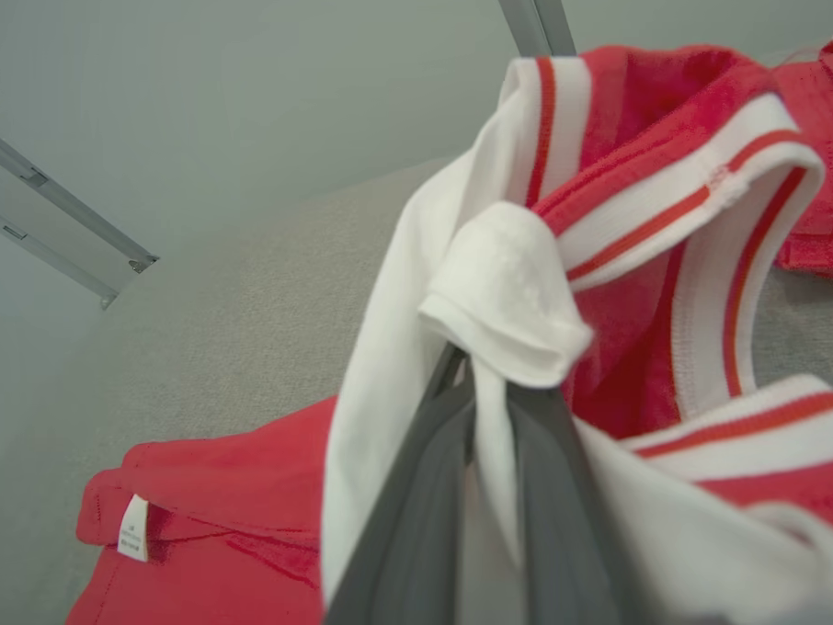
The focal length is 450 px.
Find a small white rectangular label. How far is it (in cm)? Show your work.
Location: (133, 540)
Edge pixels: (132, 497), (132, 557)
Span in pixels = 557 - 497 = 60 px
Actual span ~ 3.3 cm
Depth = focal length * actual span / span in pixels = 450 * 3.3 / 60 = 24.8 cm
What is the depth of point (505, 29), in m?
0.560
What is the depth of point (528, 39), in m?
0.566
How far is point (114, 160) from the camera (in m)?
0.773
